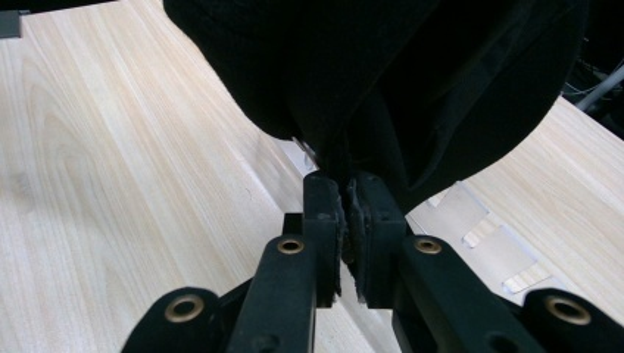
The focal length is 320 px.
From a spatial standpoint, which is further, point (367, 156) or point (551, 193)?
point (551, 193)

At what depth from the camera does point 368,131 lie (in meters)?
0.106

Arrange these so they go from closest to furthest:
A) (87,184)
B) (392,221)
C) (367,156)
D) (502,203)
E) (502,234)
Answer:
(392,221), (367,156), (502,234), (87,184), (502,203)

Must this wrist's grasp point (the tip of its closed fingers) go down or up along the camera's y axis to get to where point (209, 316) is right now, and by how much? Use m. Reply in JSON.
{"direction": "down", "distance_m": 0.019}

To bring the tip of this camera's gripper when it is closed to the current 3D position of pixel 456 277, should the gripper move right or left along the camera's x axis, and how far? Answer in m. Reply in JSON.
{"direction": "right", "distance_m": 0.020}

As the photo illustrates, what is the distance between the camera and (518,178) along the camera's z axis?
327 millimetres

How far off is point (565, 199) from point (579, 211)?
15mm

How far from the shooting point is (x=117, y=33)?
1.134 ft

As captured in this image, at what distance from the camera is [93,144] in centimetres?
26.7

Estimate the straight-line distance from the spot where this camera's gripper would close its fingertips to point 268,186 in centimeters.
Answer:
16.6

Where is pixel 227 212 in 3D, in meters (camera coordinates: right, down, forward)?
(-0.066, 0.029, 0.253)

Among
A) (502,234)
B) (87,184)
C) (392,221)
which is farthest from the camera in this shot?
(87,184)

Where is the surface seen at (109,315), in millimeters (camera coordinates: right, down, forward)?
(-128, 89, 202)

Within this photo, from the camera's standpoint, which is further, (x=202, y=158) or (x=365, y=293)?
(x=202, y=158)

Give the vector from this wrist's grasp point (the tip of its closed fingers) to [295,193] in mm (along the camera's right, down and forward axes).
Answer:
(-23, 8, 160)

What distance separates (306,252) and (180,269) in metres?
0.185

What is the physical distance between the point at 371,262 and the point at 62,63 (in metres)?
0.370

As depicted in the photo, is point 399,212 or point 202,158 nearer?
point 399,212

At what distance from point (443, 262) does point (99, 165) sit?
27.7 centimetres

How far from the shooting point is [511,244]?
0.690ft

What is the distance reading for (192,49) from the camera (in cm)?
35.0

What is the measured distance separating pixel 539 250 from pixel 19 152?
44.5cm

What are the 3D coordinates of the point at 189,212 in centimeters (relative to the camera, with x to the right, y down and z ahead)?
(-9.5, 2.8, 24.8)

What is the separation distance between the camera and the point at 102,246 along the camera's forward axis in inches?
8.81

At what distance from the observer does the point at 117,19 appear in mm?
358

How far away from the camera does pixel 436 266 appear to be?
0.065 m

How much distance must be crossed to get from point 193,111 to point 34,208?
0.143 metres
